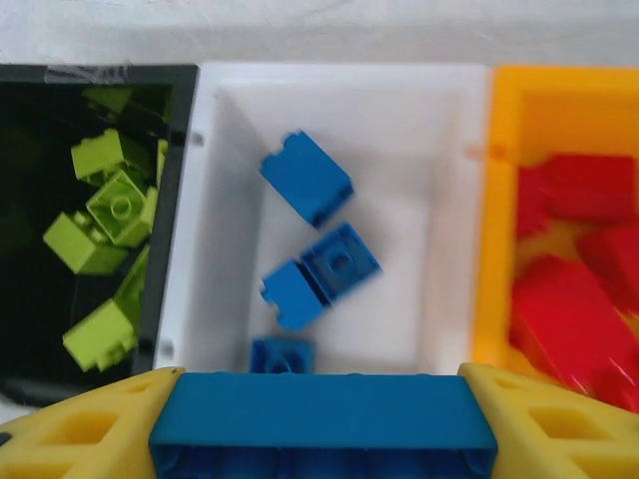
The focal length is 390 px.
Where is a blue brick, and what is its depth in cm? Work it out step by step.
Pixel: (305, 175)
Endpoints: (285, 200), (329, 156)
Apparent size = sqrt((329 - 285)^2 + (200 - 156)^2) = 62 px
Physical size: about 3.2 cm
Distance = focal length * physical size / apparent size = 390 * 3.2 / 62 = 20.1 cm
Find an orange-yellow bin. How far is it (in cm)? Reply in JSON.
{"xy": [549, 109], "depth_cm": 15.4}
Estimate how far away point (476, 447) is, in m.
0.07
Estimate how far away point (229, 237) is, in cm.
19.4
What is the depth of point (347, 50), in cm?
24.3
